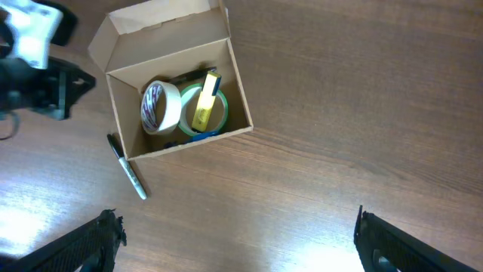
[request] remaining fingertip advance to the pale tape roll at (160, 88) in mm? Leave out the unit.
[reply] 327
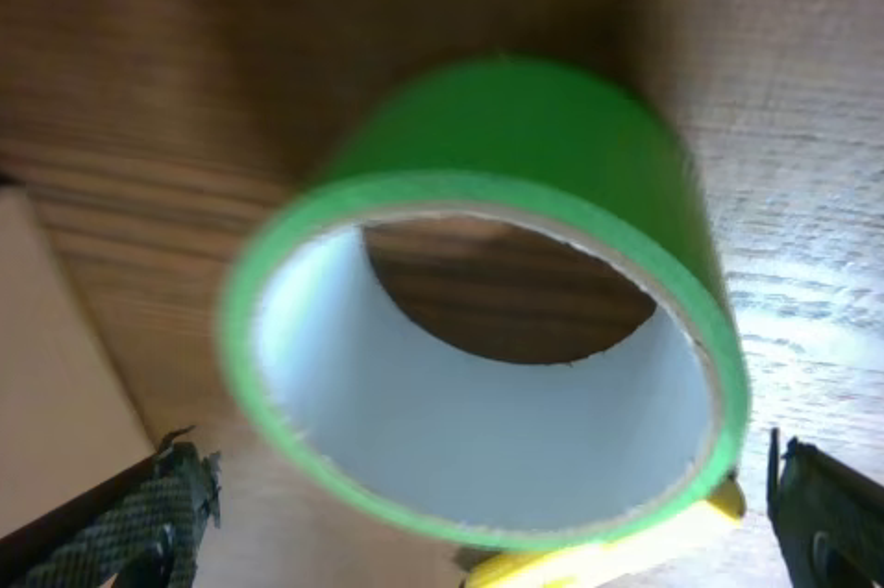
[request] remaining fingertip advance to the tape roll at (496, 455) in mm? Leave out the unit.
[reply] 34
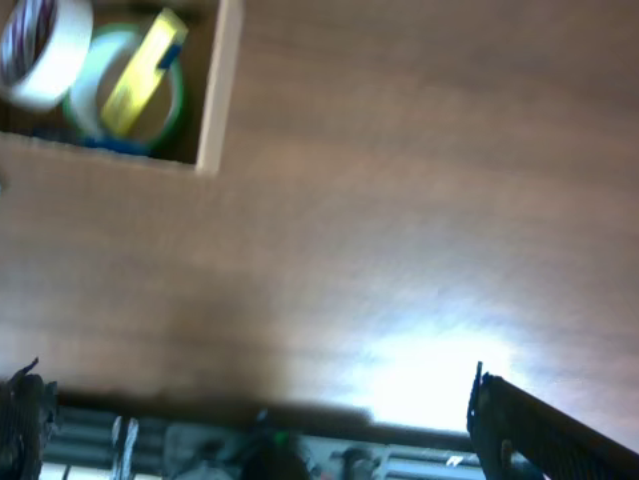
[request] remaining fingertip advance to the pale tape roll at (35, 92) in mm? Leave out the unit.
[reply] 263
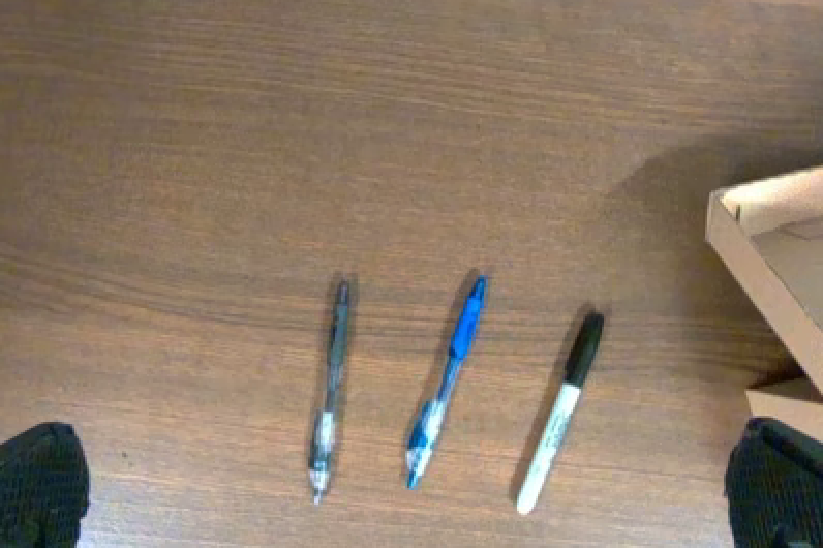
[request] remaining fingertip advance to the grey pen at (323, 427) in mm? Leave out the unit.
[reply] 264
